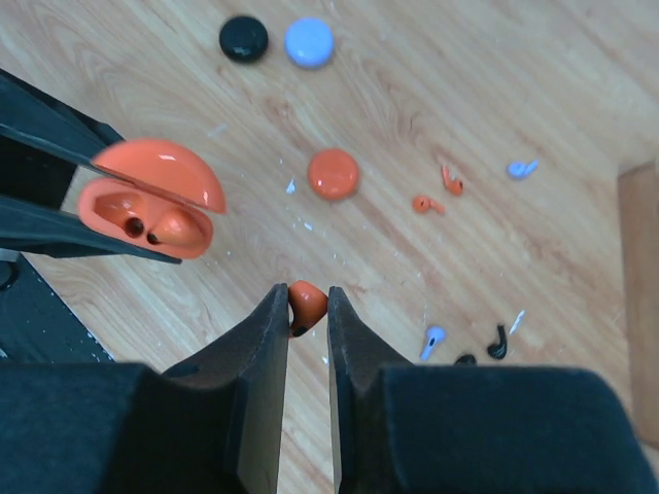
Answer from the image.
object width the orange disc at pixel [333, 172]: 47 mm
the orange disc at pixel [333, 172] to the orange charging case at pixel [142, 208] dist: 247 mm
